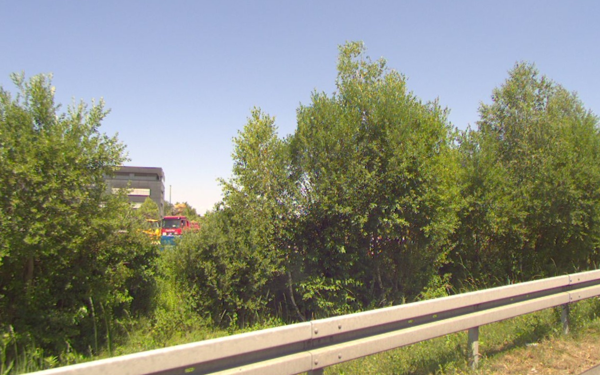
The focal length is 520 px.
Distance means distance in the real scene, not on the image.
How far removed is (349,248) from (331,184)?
9.18ft

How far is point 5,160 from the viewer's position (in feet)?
34.4

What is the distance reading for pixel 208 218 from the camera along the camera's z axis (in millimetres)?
18713

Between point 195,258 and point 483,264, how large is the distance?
1383 cm

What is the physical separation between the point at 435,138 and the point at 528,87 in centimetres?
922

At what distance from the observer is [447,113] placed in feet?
66.7

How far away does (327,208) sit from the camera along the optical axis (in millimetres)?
16691

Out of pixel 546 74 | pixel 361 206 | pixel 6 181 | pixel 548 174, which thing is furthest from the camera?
pixel 546 74

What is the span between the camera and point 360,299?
1905 centimetres

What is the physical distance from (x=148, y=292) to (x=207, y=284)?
7.37 ft

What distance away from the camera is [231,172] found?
16.8 m

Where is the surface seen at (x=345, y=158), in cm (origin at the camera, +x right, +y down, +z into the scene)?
(147, -92, 1709)

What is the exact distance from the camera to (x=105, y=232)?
13.8 meters

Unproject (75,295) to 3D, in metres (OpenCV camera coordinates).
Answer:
(-5.98, 2.76, 13.70)

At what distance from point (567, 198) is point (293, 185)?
12444mm

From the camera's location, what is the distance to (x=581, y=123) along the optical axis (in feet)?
86.7

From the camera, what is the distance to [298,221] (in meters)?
17.3

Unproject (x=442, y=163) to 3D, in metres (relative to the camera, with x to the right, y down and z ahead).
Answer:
(4.84, -0.78, 17.89)

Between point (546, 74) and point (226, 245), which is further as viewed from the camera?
point (546, 74)

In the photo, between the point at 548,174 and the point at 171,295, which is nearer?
the point at 171,295

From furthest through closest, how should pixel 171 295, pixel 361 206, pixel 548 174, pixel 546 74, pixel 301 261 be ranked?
pixel 546 74 → pixel 548 174 → pixel 361 206 → pixel 301 261 → pixel 171 295

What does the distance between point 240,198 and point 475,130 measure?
490 inches

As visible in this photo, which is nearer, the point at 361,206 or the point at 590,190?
the point at 361,206
